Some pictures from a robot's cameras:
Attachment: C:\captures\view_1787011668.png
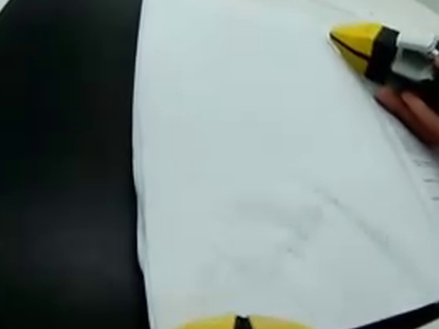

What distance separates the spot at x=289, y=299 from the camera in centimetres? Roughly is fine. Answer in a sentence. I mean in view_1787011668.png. The estimated depth of the spot at x=289, y=299 from the camera is 13cm.
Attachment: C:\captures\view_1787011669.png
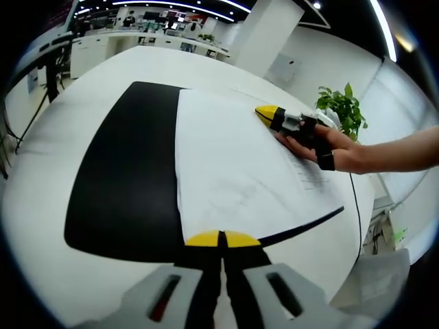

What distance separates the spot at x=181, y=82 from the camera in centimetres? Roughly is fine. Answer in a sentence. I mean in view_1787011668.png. The distance between the camera and the spot at x=181, y=82 comes out to 20cm.
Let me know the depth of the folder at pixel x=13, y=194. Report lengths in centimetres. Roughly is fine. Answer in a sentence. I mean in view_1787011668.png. The folder at pixel x=13, y=194 is at a depth of 12cm.
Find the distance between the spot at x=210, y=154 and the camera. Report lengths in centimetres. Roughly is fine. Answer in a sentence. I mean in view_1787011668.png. Looking through the camera, the spot at x=210, y=154 is about 17cm away.
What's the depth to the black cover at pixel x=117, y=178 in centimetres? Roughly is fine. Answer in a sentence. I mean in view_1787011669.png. The black cover at pixel x=117, y=178 is at a depth of 11cm.
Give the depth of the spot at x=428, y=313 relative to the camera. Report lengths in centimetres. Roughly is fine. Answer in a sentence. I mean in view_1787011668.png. The distance from the camera to the spot at x=428, y=313 is 16cm.
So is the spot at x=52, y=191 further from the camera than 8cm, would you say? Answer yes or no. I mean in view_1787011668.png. yes
